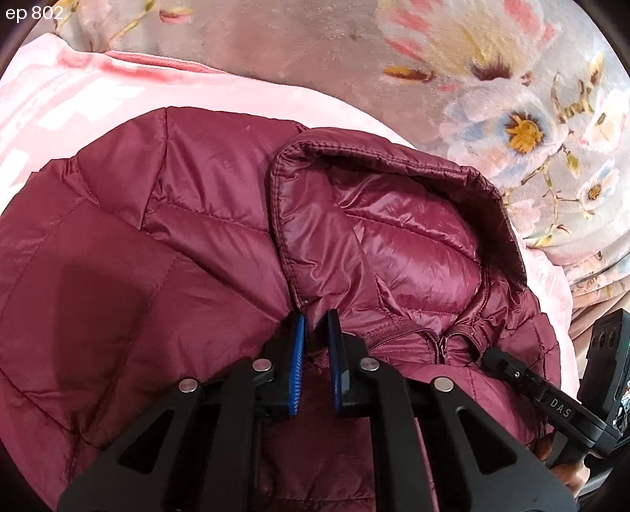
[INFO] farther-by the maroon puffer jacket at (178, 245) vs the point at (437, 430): 4 cm
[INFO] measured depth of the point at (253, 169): 11 cm
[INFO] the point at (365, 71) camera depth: 19 cm
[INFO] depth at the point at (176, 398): 6 cm
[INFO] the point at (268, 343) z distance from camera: 9 cm
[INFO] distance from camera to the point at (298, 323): 10 cm
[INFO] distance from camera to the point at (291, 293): 11 cm
